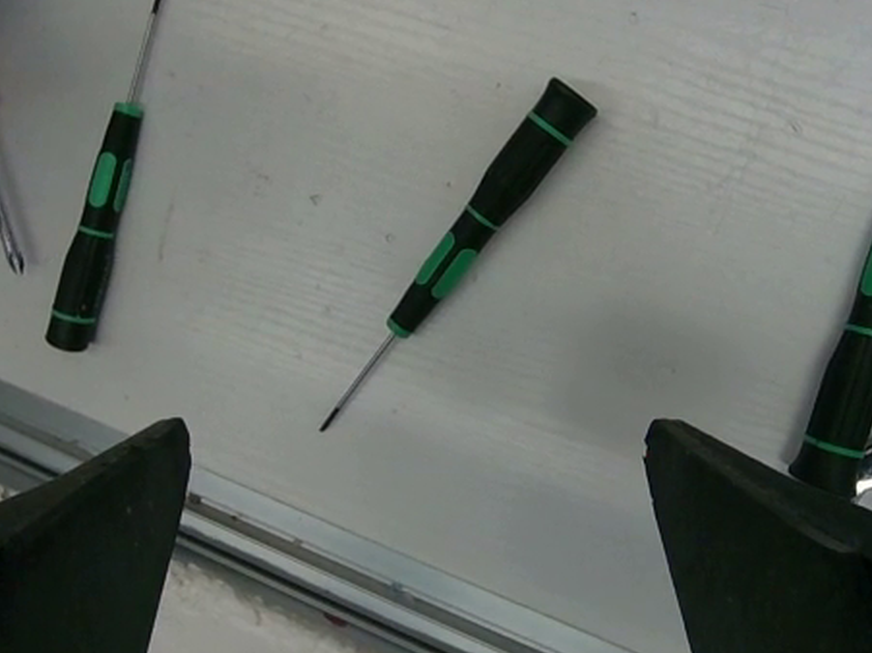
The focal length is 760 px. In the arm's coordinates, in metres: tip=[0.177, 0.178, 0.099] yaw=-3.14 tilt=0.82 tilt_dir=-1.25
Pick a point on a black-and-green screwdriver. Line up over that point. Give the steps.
Black-and-green screwdriver: pixel (89, 259)
Going straight down, the gripper lands at: (522, 368)
Error right in the picture: about -0.165 m
Error up in the picture: about 0.038 m
Picture right, in the arm's axes = (cos(yaw), sin(yaw)) = (cos(-3.14), sin(-3.14)) = (-1.000, -0.002)
Picture up, in the arm's axes = (-sin(yaw), cos(yaw)) = (0.002, -1.000)
Move = error right * picture right + error up * picture up = -0.165 * (-1.000, -0.002) + 0.038 * (0.002, -1.000) = (0.165, -0.038) m
Target = tip + move = (0.177, 0.178) + (0.165, -0.038) = (0.342, 0.140) m
Distance to move = sqrt(0.165^2 + (-0.038)^2) = 0.169 m
Already lined up (within 0.02 m)? 0.169 >= 0.02, so no
